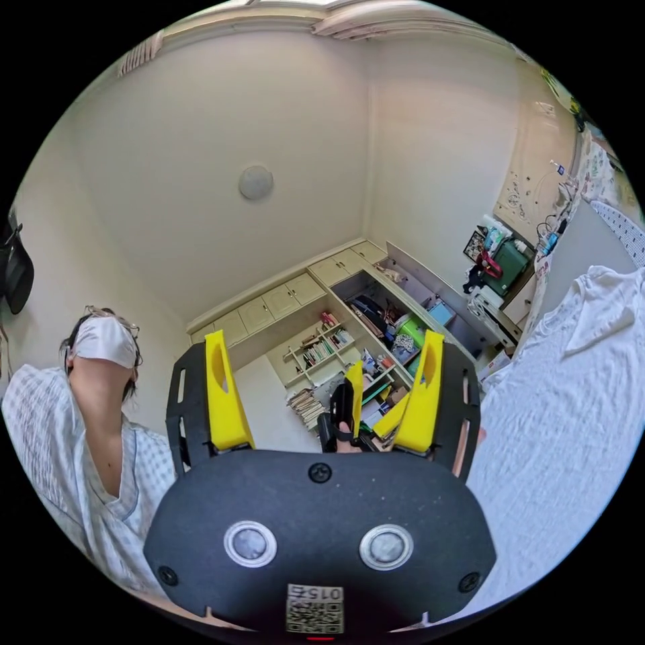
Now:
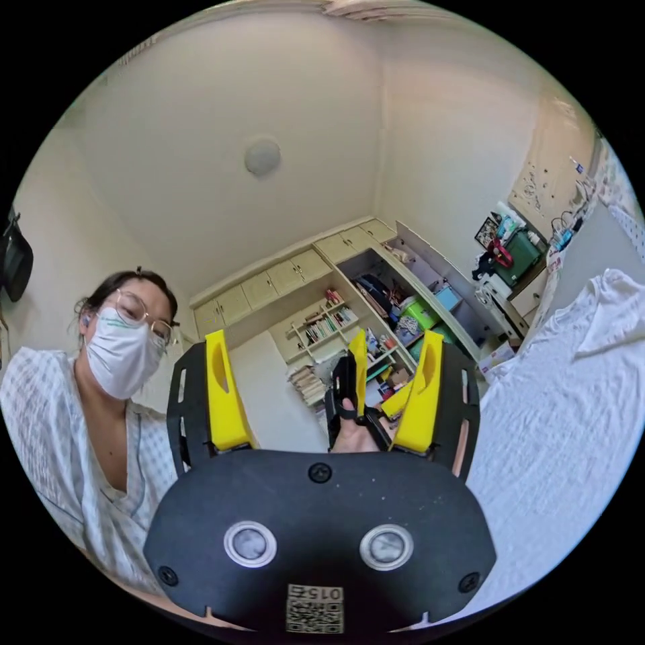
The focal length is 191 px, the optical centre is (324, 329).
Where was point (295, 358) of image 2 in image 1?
[293, 382]
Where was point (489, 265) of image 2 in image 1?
[479, 278]
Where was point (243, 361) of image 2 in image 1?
[242, 385]
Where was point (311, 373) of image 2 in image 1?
[310, 397]
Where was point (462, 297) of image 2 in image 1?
[455, 311]
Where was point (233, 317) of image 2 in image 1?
[230, 341]
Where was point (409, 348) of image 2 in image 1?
[406, 366]
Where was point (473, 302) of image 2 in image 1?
[466, 315]
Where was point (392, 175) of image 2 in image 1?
[380, 198]
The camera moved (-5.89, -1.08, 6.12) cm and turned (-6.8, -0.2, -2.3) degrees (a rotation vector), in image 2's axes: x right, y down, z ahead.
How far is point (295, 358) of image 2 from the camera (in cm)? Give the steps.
Match in image 1: (293, 382)
Lens distortion: small
Without the rotation = (293, 382) rotated by (6.8, 0.2, 2.3) degrees = (293, 357)
Disparity in x = 293 - 295 = -2 px, too small to triangulate
Depth: about 381.8 cm
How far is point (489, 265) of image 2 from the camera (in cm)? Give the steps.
Match in image 1: (479, 278)
Lens distortion: too large to triangulate
Depth: about 200.4 cm
